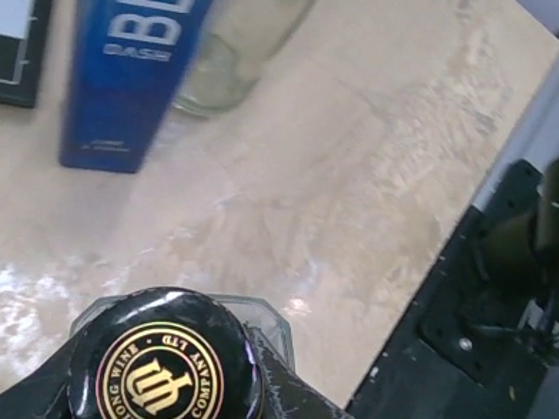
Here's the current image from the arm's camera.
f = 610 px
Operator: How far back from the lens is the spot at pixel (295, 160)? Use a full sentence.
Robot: The camera is separated from the spot at pixel (295, 160) by 49.5 cm.
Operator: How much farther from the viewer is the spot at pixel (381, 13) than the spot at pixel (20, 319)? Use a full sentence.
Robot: Along the optical axis, the spot at pixel (381, 13) lies beyond the spot at pixel (20, 319) by 20.2 cm.
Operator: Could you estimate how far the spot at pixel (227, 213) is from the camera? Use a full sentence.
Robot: The picture puts the spot at pixel (227, 213) at a depth of 45.8 cm.
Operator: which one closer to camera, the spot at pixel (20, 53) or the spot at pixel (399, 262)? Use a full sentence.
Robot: Comparing the spot at pixel (20, 53) with the spot at pixel (399, 262), the nearer to the camera is the spot at pixel (20, 53).
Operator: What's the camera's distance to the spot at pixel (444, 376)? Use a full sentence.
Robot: Relative to the camera, the spot at pixel (444, 376) sits at a depth of 47.7 cm.
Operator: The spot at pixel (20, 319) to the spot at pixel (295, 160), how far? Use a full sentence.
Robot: distance from the spot at pixel (20, 319) to the spot at pixel (295, 160) is roughly 24.1 cm
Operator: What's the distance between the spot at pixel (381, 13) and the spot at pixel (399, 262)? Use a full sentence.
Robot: The estimated distance from the spot at pixel (399, 262) to the spot at pixel (381, 13) is 23.4 cm.
